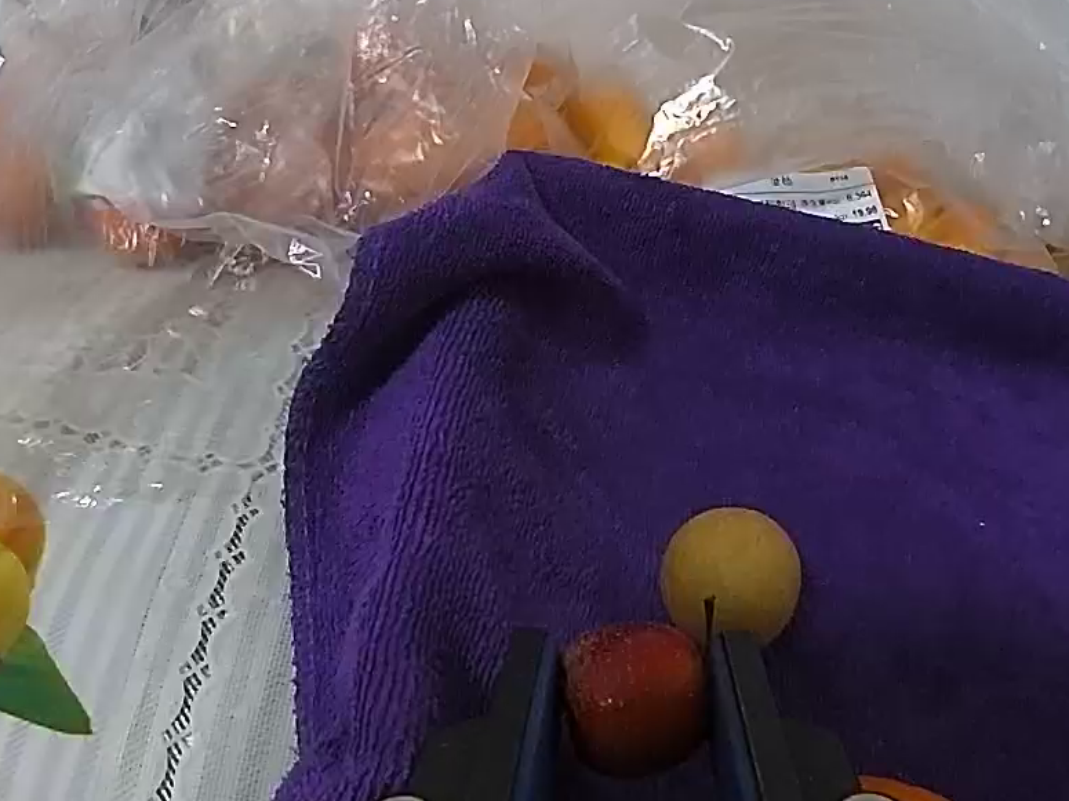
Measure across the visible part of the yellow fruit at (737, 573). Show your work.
Actual span ≈ 2.5 cm
Edge pixels: (661, 572), (800, 575)
Span in pixels = √((800 - 661)² + (575 - 572)²) = 139 px
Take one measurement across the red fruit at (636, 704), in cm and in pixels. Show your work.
Actual span ≈ 2.0 cm
Edge pixels: (629, 625), (643, 775)
Span in pixels = √((643 - 629)² + (775 - 625)²) = 151 px
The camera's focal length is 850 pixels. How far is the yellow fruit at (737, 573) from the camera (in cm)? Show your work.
Depth = focal length · actual span / span in pixels = 850 · 2.5 / 139 = 15.3 cm
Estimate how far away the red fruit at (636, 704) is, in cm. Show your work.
Depth = focal length · actual span / span in pixels = 850 · 2.0 / 151 = 11.3 cm
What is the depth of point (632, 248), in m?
0.221
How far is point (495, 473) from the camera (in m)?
0.147
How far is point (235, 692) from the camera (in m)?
0.135
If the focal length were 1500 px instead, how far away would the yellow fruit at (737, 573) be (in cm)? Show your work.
Depth = focal length · actual span / span in pixels = 1500 · 2.5 / 139 = 27.0 cm
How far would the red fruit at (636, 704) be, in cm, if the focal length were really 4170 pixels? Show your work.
Depth = focal length · actual span / span in pixels = 4170 · 2.0 / 151 = 55.2 cm
